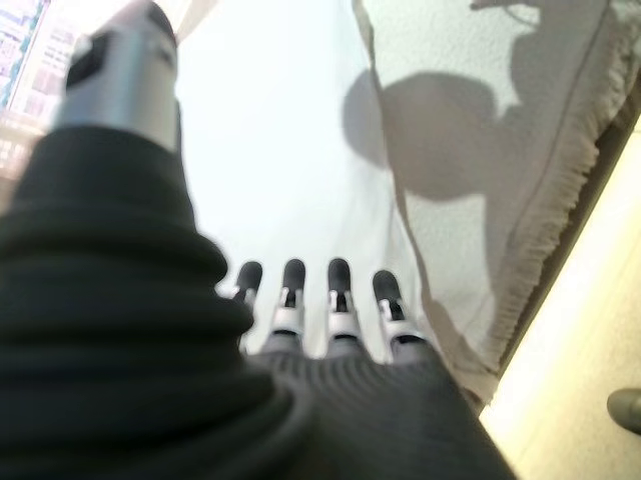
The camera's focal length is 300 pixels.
I'm wondering how far the spot at pixel 492,30 is from the spot at pixel 326,235. Measure in cm. Answer in JSON.
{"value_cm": 29.0}
What's the z-distance of the spot at pixel 531,123 from the camera in cm? Answer in JSON.
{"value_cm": 33.7}
Hey, which is nearer the camera, the spot at pixel 587,303 or the spot at pixel 326,235? Answer in JSON.
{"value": "spot at pixel 326,235"}
How far away does the spot at pixel 492,30 sit from the point where this was shot in cm? Answer in JSON.
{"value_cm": 32.8}
What distance is there between the spot at pixel 372,61 and the spot at pixel 559,23 in cm? Answer in JSON.
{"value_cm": 19.8}
